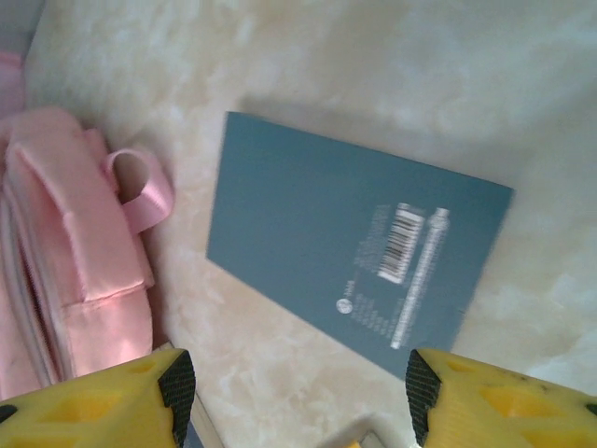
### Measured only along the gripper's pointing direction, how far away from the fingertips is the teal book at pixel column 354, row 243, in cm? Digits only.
7.5

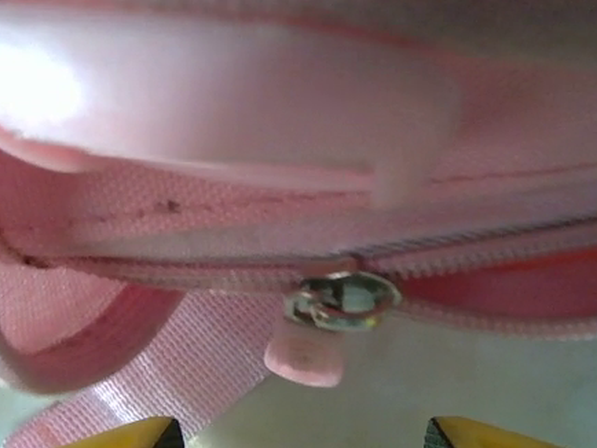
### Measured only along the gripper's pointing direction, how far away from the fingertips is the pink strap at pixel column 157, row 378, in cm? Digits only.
3.0

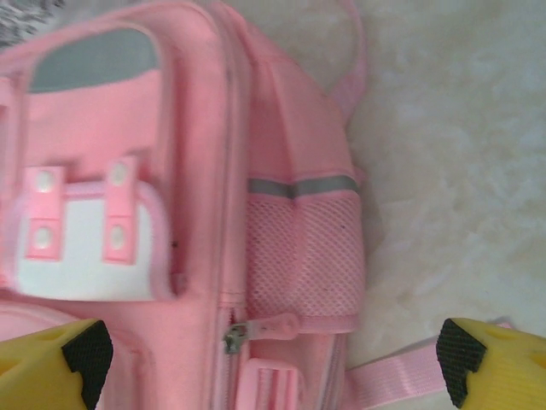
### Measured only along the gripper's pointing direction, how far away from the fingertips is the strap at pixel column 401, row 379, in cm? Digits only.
8.0

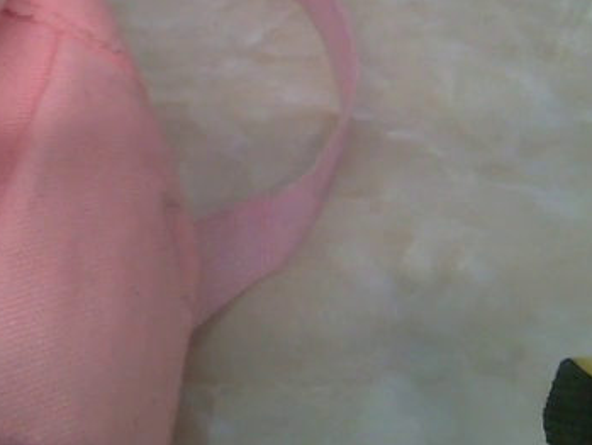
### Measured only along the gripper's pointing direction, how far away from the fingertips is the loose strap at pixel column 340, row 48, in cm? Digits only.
19.2

